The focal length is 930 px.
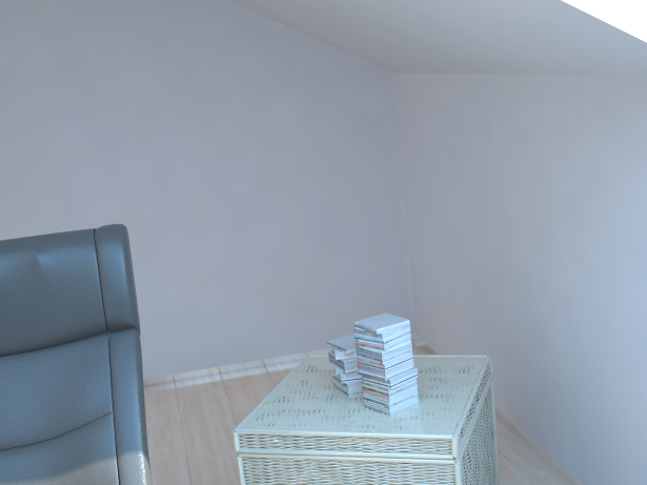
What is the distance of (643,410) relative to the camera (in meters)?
2.82

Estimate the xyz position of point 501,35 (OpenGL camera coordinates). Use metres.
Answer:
(0.53, 0.62, -2.82)

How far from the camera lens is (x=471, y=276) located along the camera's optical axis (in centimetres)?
424

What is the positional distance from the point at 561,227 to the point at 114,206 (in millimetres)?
2511

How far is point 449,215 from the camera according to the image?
14.5 ft

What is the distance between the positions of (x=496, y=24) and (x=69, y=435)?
163 cm

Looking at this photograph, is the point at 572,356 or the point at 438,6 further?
the point at 572,356

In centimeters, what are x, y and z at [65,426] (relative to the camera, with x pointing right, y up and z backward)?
(-67, -48, -242)

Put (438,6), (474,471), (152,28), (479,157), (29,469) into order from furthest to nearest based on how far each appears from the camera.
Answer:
(152,28) → (479,157) → (474,471) → (438,6) → (29,469)

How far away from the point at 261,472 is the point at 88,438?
0.77 m

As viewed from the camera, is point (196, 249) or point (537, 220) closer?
point (537, 220)

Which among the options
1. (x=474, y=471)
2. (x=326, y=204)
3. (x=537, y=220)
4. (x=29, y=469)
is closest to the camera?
(x=29, y=469)

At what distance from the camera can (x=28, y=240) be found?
2.55 meters

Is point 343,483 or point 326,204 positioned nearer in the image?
point 343,483

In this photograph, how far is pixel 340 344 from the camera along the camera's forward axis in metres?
3.19

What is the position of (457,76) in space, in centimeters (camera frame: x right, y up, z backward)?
(58, 72, -407)

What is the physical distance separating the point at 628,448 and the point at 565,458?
535mm

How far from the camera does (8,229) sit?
478 cm

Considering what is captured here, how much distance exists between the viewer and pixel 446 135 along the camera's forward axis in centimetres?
432

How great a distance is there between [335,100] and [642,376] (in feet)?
8.69

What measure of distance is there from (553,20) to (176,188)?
2.90 metres

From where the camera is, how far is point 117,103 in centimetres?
479

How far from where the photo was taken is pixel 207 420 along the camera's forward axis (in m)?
4.47
